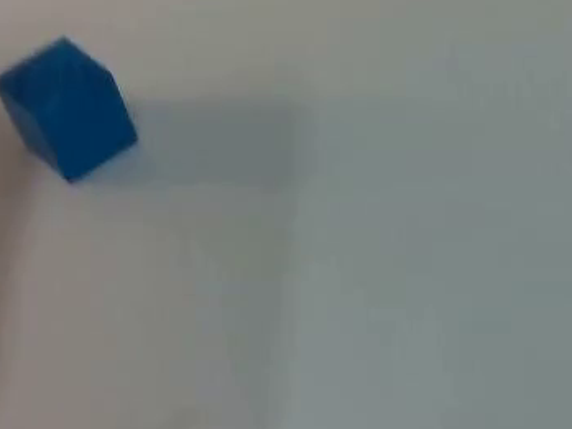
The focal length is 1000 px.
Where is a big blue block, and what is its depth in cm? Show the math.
Position in the image: (61, 97)
Endpoints: (22, 137), (115, 81)
Size in pixels = √((115 − 22)² + (137 − 81)²) = 109 px
True size ≈ 6.2 cm
Depth = focal length × true size ÷ size in pixels = 1000 × 6.2 ÷ 109 = 56.9 cm
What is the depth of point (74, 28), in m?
0.660
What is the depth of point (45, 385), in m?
0.493
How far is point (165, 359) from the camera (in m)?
0.499
